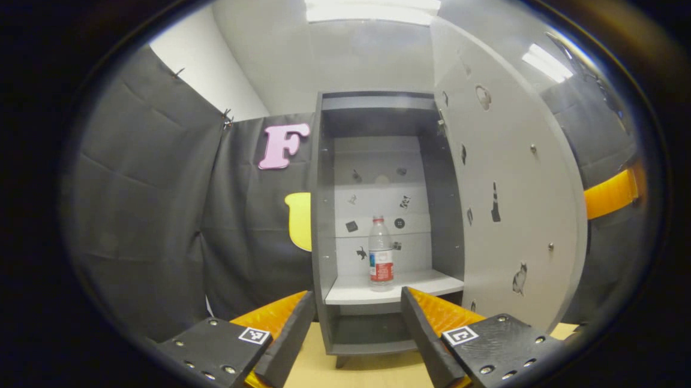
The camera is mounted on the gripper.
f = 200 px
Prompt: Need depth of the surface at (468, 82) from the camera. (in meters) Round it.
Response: Looks like 0.28 m.

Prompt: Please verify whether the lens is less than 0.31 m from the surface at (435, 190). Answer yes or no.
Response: No.

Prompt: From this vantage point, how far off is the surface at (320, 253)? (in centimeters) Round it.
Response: Approximately 42 cm.

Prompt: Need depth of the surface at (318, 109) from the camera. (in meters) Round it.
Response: It's roughly 0.51 m from the lens.

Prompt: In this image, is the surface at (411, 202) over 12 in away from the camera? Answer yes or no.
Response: Yes.

